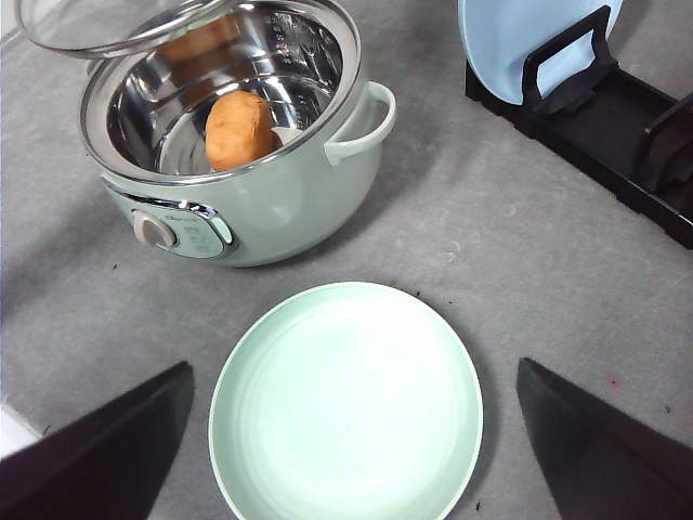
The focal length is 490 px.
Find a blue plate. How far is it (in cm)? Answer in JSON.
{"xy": [501, 29], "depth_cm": 45.5}
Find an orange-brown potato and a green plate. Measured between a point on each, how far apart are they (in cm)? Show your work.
Orange-brown potato: at (239, 121), depth ≈ 41.9 cm
Green plate: at (344, 417), depth ≈ 36.8 cm
Difference in the image plane ≈ 25.3 cm
Depth difference = 41.9 - 36.8 = 5.1 cm
Distance = sqrt(difference in the image plane^2 + depth difference^2) = sqrt(25.3^2 + 5.1^2) = 25.8 cm
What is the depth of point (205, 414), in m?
0.392
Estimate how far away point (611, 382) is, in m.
0.358
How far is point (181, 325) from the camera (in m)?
0.438
